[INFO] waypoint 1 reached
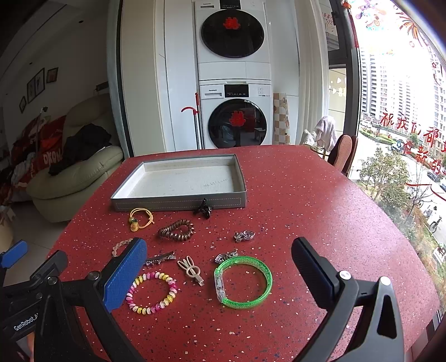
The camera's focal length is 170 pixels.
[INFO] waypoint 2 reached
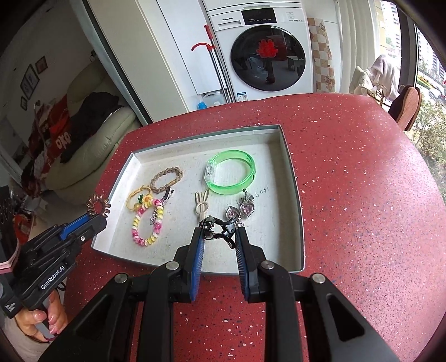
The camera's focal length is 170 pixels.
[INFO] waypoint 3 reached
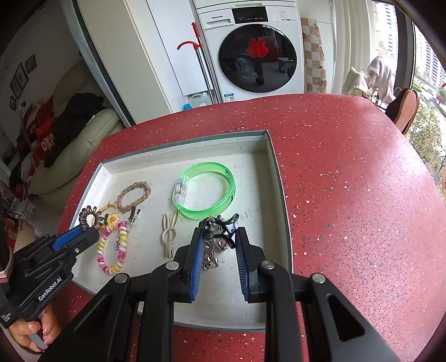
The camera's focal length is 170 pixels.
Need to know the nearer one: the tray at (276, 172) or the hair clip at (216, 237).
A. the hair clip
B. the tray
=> A. the hair clip
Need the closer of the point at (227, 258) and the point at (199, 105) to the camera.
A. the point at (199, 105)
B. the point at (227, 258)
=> B. the point at (227, 258)
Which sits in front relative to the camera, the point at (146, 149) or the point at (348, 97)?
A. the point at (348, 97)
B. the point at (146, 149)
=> B. the point at (146, 149)
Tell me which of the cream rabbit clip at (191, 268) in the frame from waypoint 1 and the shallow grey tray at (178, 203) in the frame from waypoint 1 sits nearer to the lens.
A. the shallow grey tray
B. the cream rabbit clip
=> B. the cream rabbit clip
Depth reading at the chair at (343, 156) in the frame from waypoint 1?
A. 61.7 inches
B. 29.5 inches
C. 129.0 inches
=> B. 29.5 inches
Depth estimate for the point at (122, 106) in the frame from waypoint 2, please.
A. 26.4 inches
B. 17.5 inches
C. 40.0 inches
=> C. 40.0 inches
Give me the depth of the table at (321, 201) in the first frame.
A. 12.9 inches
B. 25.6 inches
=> A. 12.9 inches
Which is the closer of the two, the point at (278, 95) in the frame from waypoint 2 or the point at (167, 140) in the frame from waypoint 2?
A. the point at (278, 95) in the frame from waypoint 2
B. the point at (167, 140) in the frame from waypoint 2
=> B. the point at (167, 140) in the frame from waypoint 2
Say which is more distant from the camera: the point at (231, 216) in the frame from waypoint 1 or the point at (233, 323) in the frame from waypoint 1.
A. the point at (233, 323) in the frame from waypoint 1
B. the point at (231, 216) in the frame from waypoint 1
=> B. the point at (231, 216) in the frame from waypoint 1
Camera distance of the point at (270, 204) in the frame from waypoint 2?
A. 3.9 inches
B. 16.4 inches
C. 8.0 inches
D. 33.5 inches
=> C. 8.0 inches
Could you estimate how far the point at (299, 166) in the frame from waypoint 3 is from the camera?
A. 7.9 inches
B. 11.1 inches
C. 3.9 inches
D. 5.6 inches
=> A. 7.9 inches
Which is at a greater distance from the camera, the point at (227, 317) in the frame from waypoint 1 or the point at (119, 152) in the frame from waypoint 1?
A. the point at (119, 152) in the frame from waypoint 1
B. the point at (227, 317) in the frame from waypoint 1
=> A. the point at (119, 152) in the frame from waypoint 1
